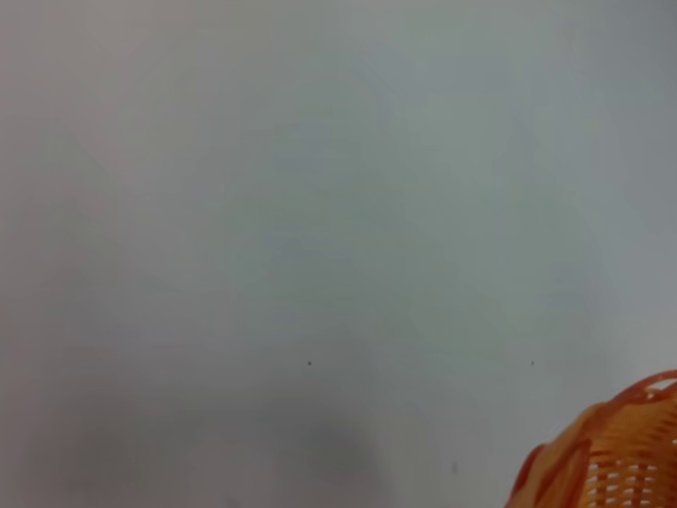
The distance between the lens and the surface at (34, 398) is 27.4 cm.
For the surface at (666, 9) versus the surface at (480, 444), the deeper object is the surface at (666, 9).
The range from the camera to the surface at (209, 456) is 29.9 cm.
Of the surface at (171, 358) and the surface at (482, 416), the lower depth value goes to the surface at (171, 358).
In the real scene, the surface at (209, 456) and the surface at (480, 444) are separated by 13.9 cm, point to point.
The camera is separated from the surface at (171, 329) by 30.3 cm.
